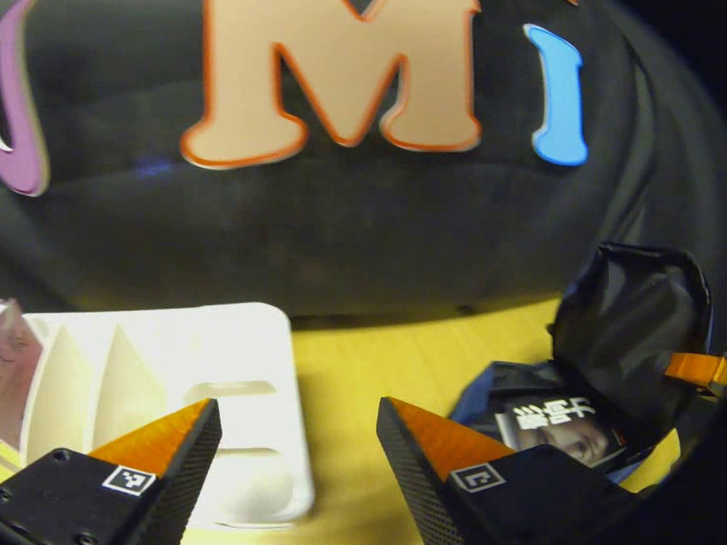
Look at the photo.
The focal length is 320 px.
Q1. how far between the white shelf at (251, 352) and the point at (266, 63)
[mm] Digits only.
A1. 314

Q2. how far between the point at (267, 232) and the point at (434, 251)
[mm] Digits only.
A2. 229

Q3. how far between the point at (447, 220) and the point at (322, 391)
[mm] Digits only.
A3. 310

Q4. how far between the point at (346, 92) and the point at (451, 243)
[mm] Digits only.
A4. 270

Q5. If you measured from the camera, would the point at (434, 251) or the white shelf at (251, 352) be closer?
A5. white shelf at (251, 352)

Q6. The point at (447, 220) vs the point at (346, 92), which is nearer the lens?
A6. point at (346, 92)

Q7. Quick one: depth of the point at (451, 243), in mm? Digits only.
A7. 433

